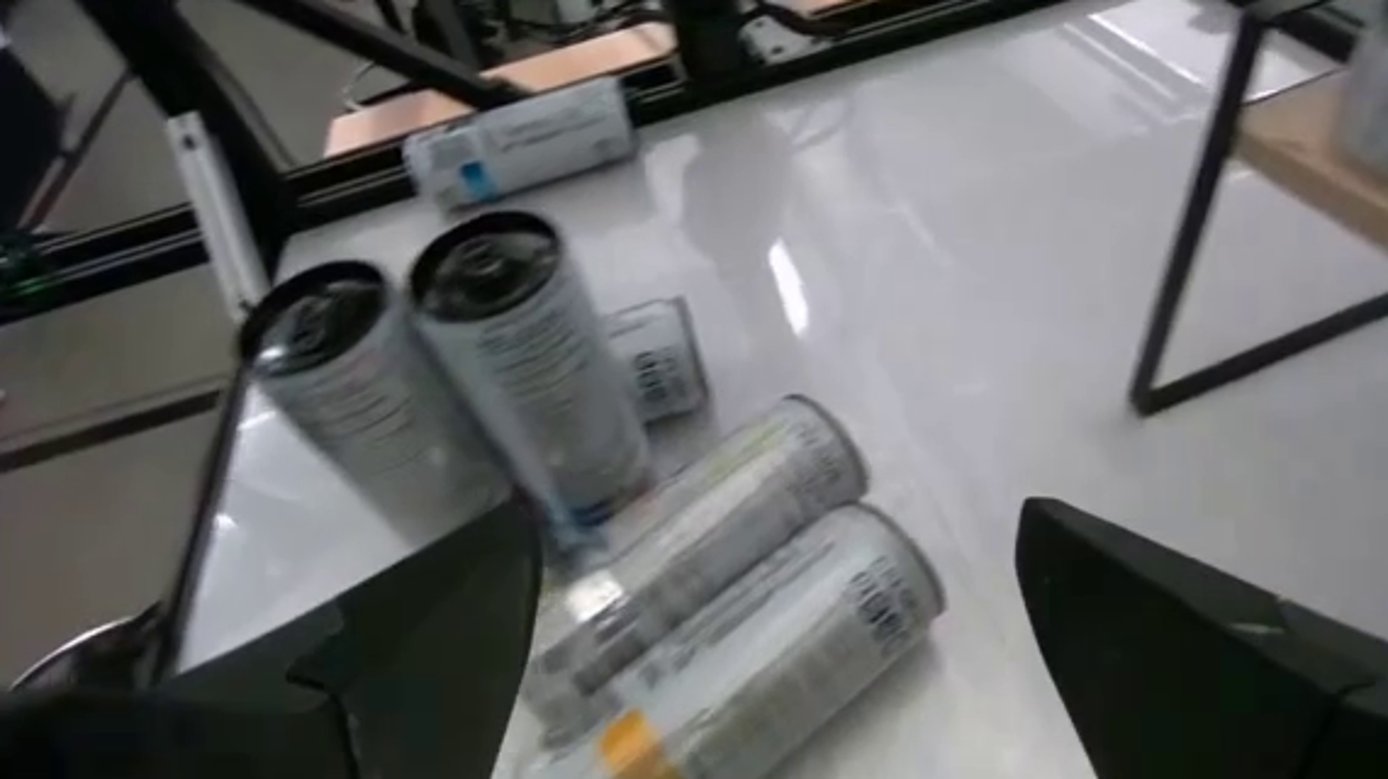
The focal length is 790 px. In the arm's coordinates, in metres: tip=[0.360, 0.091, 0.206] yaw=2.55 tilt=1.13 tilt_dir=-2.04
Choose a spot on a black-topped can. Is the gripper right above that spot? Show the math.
Black-topped can: at (500, 298)
Spot straight below the gripper: below the image
Error right in the image ≈ -0.093 m
Error up in the image ≈ 0.134 m
Image right, in the arm's axes = (cos(yaw), sin(yaw)) = (cos(2.55), sin(2.55)) = (-0.830, 0.558)
Image up, in the arm's axes = (-sin(yaw), cos(yaw)) = (-0.558, -0.830)
Move = error right × image right + error up × image up = -0.093 × (-0.830, 0.558) + 0.134 × (-0.558, -0.830) = (0.002, -0.163) m
New position = tip + move = (0.360, 0.091) + (0.002, -0.163) = (0.362, -0.072) m
Distance to move = √(0.002² + (-0.163)²) = 0.163 m
Lined up (within 0.02 m)? 0.163 ≥ 0.02, so no
